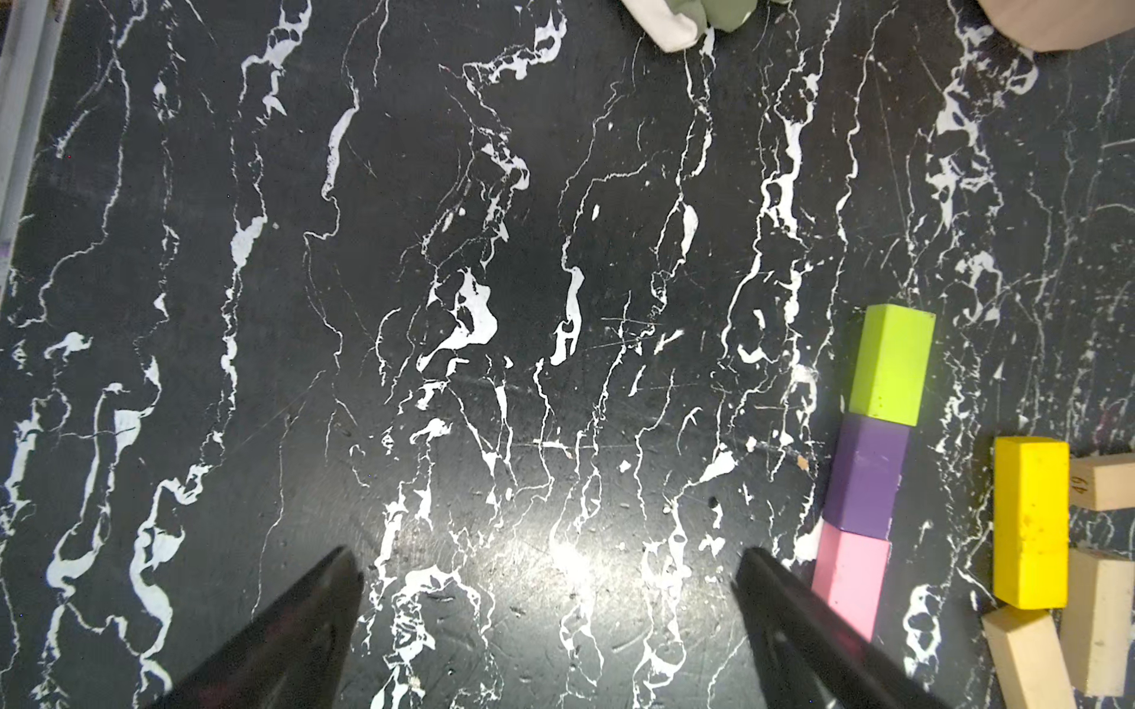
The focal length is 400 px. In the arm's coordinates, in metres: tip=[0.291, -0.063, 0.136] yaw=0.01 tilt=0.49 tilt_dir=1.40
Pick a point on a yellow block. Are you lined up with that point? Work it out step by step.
Yellow block: at (1018, 527)
Spot straight below the gripper: (535, 448)
Offset right in the image: about 0.277 m
Offset up in the image: about -0.045 m
Image right, in the arm's axes = (cos(yaw), sin(yaw)) = (cos(0.01), sin(0.01)) = (1.000, 0.010)
Image up, in the arm's axes = (-sin(yaw), cos(yaw)) = (-0.010, 1.000)
Move = offset right * image right + offset up * image up = 0.277 * (1.000, 0.010) + (-0.045) * (-0.010, 1.000) = (0.277, -0.042) m
Target = tip + move = (0.291, -0.063) + (0.277, -0.042) = (0.568, -0.105) m
Distance to move = sqrt(0.277^2 + (-0.042)^2) = 0.280 m
Lined up (within 0.02 m)? 0.280 >= 0.02, so no
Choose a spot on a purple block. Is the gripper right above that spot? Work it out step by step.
Purple block: at (872, 441)
Spot straight below the gripper: (535, 448)
Offset right in the image: about 0.186 m
Offset up in the image: about 0.003 m
Image right, in the arm's axes = (cos(yaw), sin(yaw)) = (cos(0.01), sin(0.01)) = (1.000, 0.010)
Image up, in the arm's axes = (-sin(yaw), cos(yaw)) = (-0.010, 1.000)
Move = offset right * image right + offset up * image up = 0.186 * (1.000, 0.010) + 0.003 * (-0.010, 1.000) = (0.186, 0.005) m
Target = tip + move = (0.291, -0.063) + (0.186, 0.005) = (0.477, -0.058) m
Distance to move = sqrt(0.186^2 + 0.005^2) = 0.186 m
Lined up (within 0.02 m)? 0.186 >= 0.02, so no
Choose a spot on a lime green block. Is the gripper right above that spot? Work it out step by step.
Lime green block: at (896, 328)
Spot straight below the gripper: (535, 448)
Offset right in the image: about 0.201 m
Offset up in the image: about 0.062 m
Image right, in the arm's axes = (cos(yaw), sin(yaw)) = (cos(0.01), sin(0.01)) = (1.000, 0.010)
Image up, in the arm's axes = (-sin(yaw), cos(yaw)) = (-0.010, 1.000)
Move = offset right * image right + offset up * image up = 0.201 * (1.000, 0.010) + 0.062 * (-0.010, 1.000) = (0.200, 0.064) m
Target = tip + move = (0.291, -0.063) + (0.200, 0.064) = (0.491, 0.001) m
Distance to move = sqrt(0.200^2 + 0.064^2) = 0.210 m
Lined up (within 0.02 m)? 0.210 >= 0.02, so no
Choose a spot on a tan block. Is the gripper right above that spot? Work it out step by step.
Tan block: at (1022, 638)
Spot straight below the gripper: (535, 448)
Offset right in the image: about 0.276 m
Offset up in the image: about -0.103 m
Image right, in the arm's axes = (cos(yaw), sin(yaw)) = (cos(0.01), sin(0.01)) = (1.000, 0.010)
Image up, in the arm's axes = (-sin(yaw), cos(yaw)) = (-0.010, 1.000)
Move = offset right * image right + offset up * image up = 0.276 * (1.000, 0.010) + (-0.103) * (-0.010, 1.000) = (0.277, -0.100) m
Target = tip + move = (0.291, -0.063) + (0.277, -0.100) = (0.568, -0.163) m
Distance to move = sqrt(0.277^2 + (-0.100)^2) = 0.294 m
Lined up (within 0.02 m)? 0.294 >= 0.02, so no
